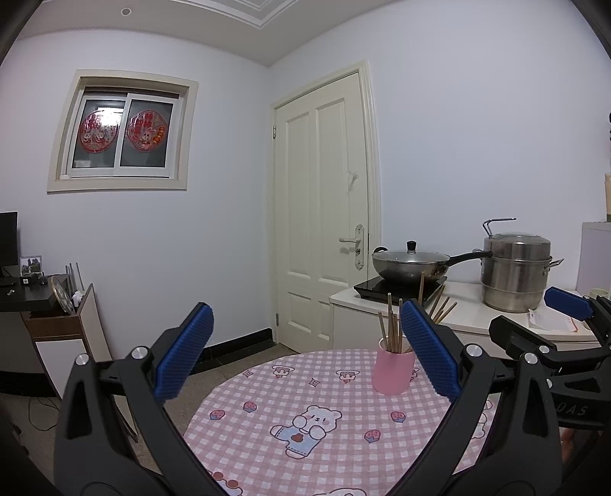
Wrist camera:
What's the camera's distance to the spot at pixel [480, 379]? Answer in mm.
50 millimetres
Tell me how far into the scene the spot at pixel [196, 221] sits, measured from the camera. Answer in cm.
150.9 centimetres
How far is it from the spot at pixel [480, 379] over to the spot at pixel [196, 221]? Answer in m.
1.681 metres
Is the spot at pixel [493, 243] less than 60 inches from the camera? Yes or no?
yes
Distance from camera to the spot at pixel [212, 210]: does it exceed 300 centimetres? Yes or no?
no
